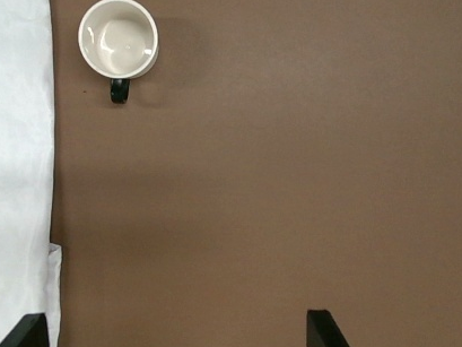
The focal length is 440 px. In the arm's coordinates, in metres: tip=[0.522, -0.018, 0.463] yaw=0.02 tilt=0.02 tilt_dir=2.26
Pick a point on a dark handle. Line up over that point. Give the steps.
Dark handle: pixel (118, 85)
Where the gripper would land: (200, 170)
Offset right in the image ≈ -0.100 m
Offset up in the image ≈ 0.115 m
Image right, in the arm's axes = (cos(yaw), sin(yaw)) = (cos(0.02), sin(0.02)) = (1.000, 0.020)
Image up, in the arm's axes = (-sin(yaw), cos(yaw)) = (-0.020, 1.000)
Move = offset right · image right + offset up · image up = -0.100 · (1.000, 0.020) + 0.115 · (-0.020, 1.000) = (-0.102, 0.113) m
Target = tip + move = (0.522, -0.018) + (-0.102, 0.113) = (0.420, 0.095) m
Length of the move = √((-0.102)² + 0.113²) = 0.152 m
Lined up to begin with (within 0.02 m)? 0.152 ≥ 0.02, so no
